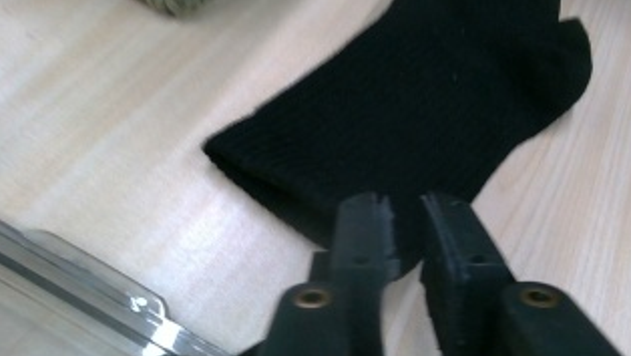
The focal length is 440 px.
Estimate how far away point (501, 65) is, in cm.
18.1
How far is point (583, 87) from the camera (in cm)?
18.7
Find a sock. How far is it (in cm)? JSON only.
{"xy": [402, 121], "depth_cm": 15.3}
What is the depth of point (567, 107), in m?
0.181
